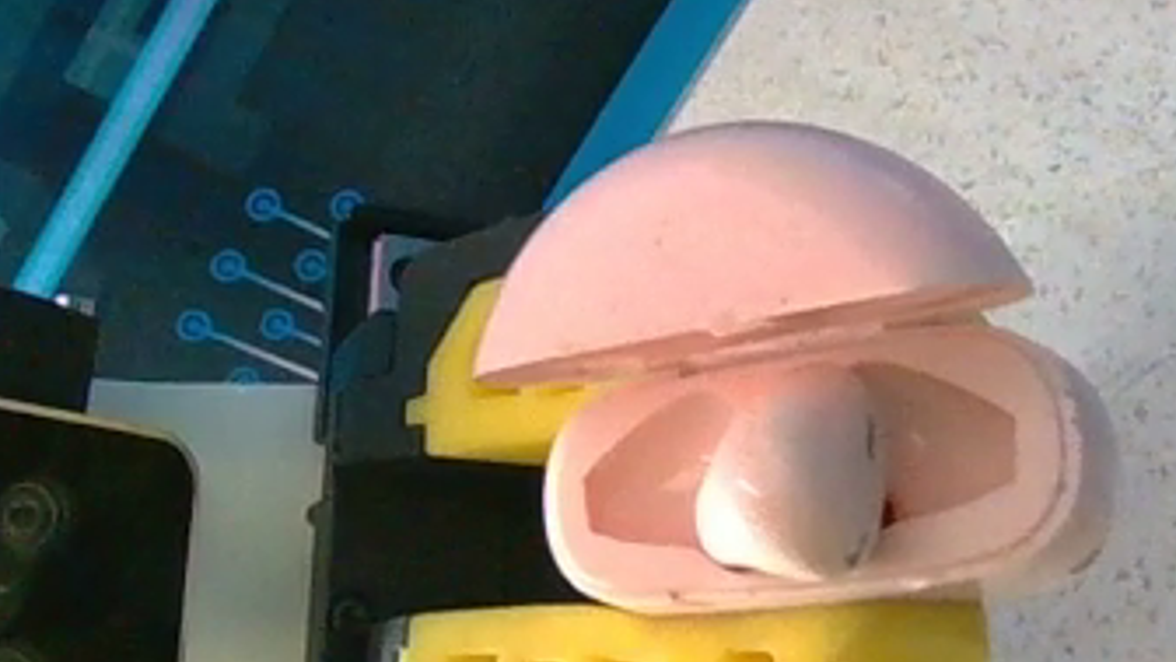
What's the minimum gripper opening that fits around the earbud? Approximately 14 mm
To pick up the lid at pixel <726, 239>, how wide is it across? Approximately 17 mm
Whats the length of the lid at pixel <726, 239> Approximately 38 mm
